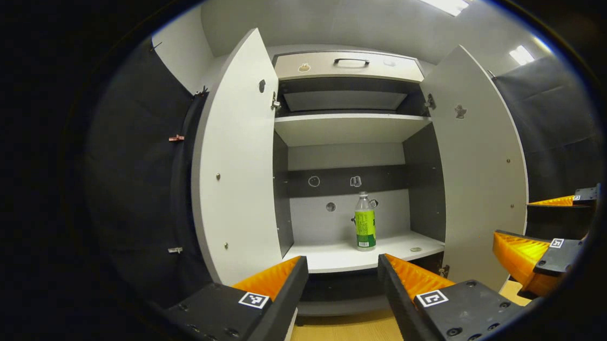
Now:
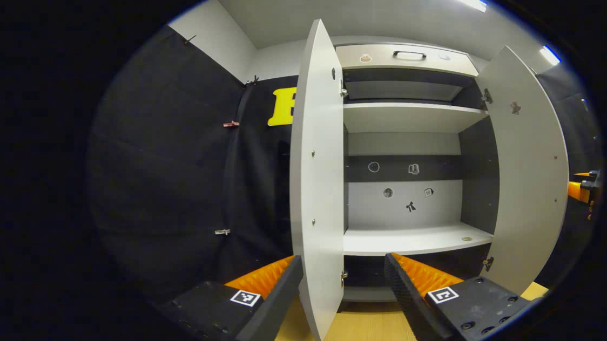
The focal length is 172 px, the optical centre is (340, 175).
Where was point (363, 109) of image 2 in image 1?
[299, 121]
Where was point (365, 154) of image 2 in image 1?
[306, 168]
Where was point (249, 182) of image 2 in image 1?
hidden
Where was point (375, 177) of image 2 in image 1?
[316, 191]
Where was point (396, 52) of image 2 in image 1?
[337, 60]
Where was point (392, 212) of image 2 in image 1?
[337, 226]
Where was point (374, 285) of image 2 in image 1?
[329, 301]
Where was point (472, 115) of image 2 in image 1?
[415, 123]
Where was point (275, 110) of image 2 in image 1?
hidden
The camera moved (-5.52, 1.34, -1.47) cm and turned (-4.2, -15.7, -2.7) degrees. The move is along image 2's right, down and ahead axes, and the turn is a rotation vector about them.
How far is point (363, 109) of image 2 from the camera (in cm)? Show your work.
Match in image 1: (299, 121)
Lens distortion: too large to triangulate
Depth by eye ≈ 48.0 cm
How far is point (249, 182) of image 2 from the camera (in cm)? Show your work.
Match in image 1: hidden, so can't triangulate
Depth by eye ≈ 86.8 cm
